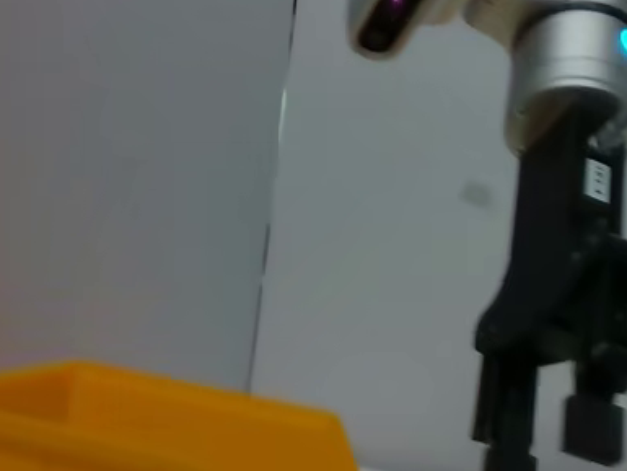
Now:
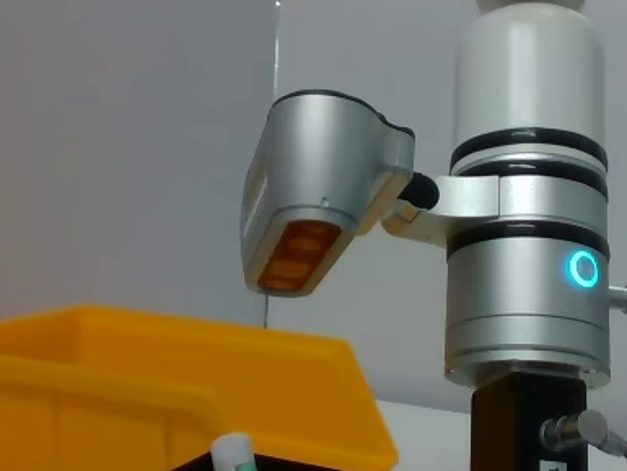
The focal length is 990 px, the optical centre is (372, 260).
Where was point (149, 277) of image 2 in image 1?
[140, 334]
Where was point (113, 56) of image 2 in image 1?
[123, 117]
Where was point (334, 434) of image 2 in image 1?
out of view
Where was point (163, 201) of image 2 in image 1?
[160, 259]
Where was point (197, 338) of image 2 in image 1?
[188, 401]
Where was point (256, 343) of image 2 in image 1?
[246, 410]
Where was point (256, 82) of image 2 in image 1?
[258, 147]
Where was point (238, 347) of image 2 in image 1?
[228, 414]
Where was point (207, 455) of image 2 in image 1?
out of view
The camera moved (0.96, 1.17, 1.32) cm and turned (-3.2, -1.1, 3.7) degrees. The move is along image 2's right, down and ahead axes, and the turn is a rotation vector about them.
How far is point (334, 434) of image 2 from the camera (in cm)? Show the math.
Same point in image 1: out of view, so can't triangulate
Estimated depth ≈ 55.0 cm
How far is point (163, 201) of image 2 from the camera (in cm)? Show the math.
Same point in image 1: (160, 259)
Lens distortion: small
Without the rotation = (160, 259) rotated by (3.2, 1.1, -3.7) degrees = (178, 217)
Shift in y = 217 - 201 = 16 px
Pixels from centre = 217 - 260 = -43 px
Depth = (focal length × move down - pixels from centre × move ahead) / shift = (990 × 1.17 - (-43) × 1.32) / 16 = (1158.3 - (-56.76)) / 16 = 1215.06 / 16 = 75.9 cm
